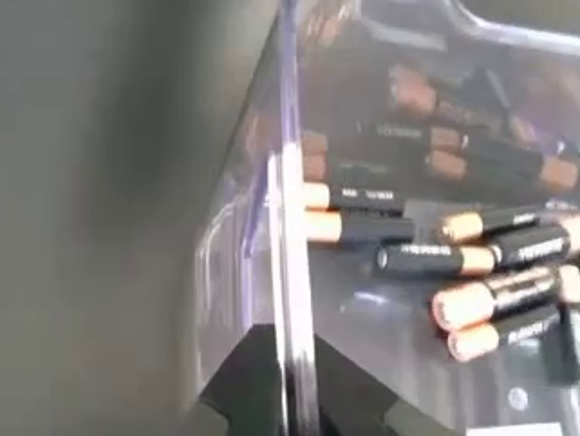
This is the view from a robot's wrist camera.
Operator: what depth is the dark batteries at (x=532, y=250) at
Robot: Around 22.1 centimeters.
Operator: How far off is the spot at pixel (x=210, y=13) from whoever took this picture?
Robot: Around 25.8 centimeters.
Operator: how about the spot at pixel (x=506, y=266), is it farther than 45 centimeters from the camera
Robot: No.
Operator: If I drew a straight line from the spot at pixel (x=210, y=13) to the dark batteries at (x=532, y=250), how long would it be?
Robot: Around 16.3 centimeters.
